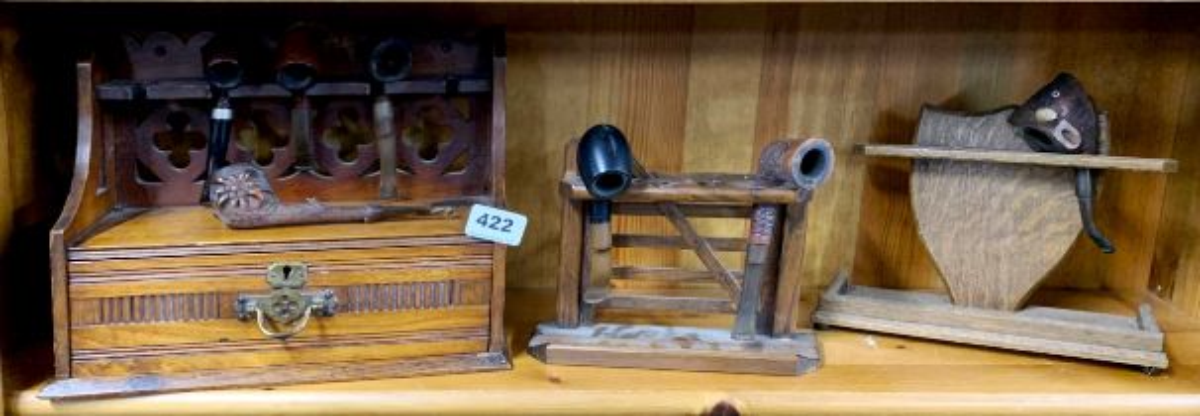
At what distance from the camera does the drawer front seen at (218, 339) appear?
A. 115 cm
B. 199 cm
A. 115 cm
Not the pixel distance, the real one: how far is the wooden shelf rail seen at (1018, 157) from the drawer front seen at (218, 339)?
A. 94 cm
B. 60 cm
B. 60 cm
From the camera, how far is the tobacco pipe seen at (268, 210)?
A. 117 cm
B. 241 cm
A. 117 cm
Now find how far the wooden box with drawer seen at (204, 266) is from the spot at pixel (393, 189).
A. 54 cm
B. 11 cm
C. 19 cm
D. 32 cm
C. 19 cm
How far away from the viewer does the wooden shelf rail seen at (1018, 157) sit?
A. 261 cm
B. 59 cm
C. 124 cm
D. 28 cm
C. 124 cm
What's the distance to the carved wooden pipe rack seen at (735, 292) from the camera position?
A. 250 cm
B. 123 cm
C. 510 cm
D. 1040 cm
B. 123 cm
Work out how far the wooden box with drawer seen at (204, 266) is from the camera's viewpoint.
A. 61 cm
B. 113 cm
B. 113 cm
